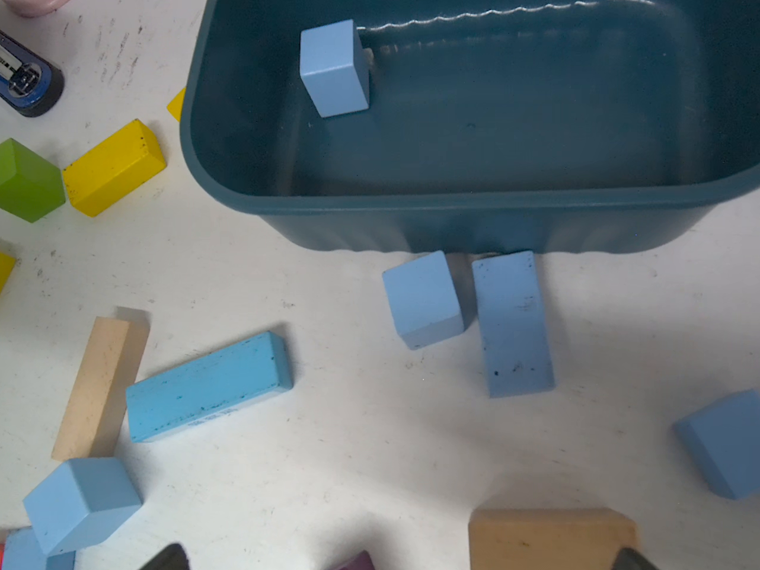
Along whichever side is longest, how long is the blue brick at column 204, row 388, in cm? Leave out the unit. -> 8.9
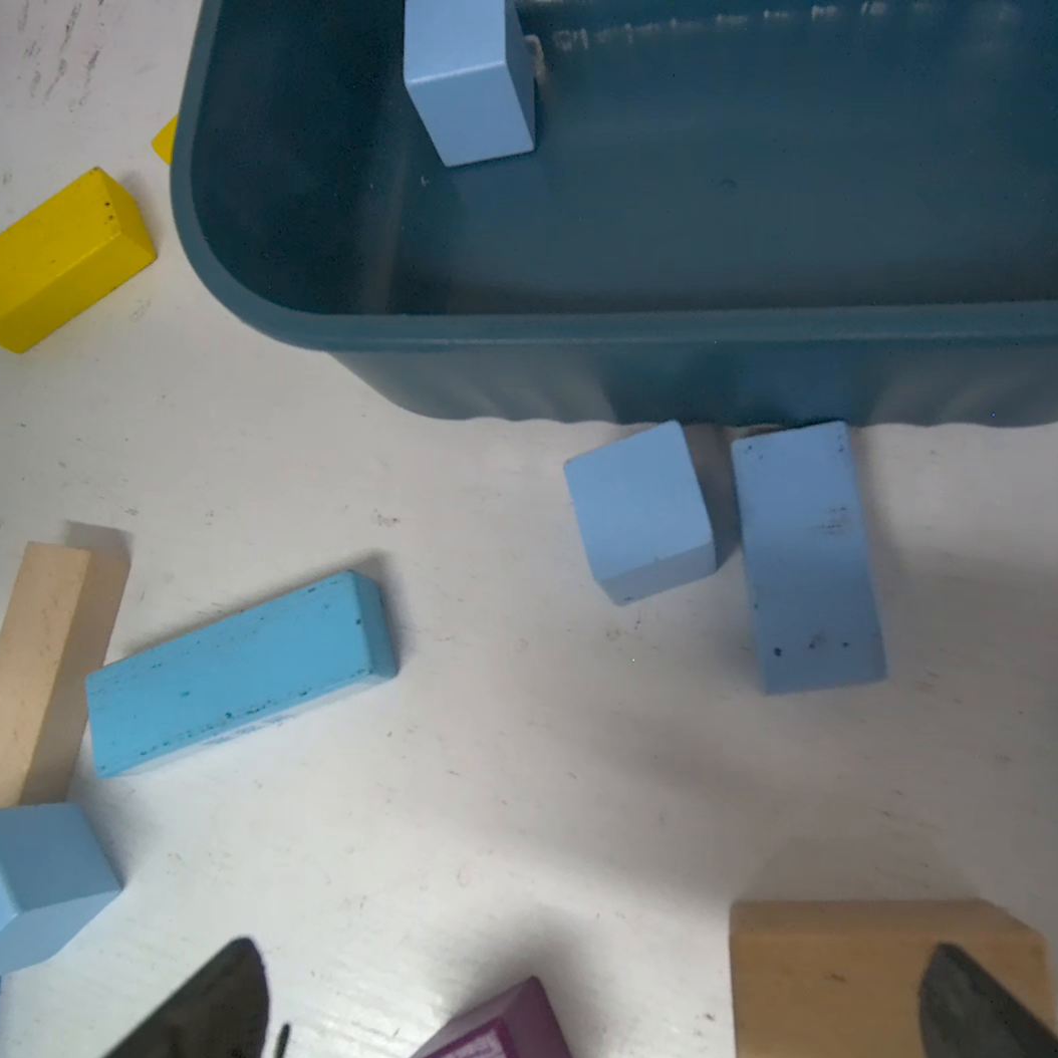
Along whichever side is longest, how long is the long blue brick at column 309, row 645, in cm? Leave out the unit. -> 8.9
